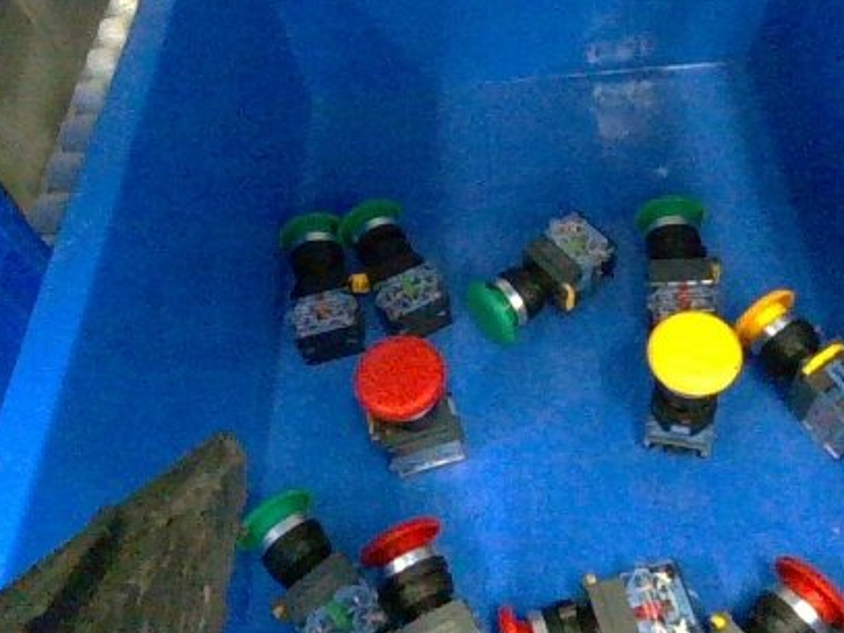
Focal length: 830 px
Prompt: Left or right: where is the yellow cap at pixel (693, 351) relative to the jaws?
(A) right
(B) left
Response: A

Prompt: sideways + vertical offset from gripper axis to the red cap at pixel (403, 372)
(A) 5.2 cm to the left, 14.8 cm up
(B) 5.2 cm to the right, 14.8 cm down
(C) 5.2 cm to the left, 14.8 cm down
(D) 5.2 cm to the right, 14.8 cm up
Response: C

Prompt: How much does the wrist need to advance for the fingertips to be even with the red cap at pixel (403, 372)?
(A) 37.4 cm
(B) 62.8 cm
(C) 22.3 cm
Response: C

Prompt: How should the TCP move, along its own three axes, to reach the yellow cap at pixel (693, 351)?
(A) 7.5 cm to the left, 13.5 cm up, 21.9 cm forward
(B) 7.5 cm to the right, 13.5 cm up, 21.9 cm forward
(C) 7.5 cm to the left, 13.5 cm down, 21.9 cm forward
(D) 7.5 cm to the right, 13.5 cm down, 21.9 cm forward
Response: D

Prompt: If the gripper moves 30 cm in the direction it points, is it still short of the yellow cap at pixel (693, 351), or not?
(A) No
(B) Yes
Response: A

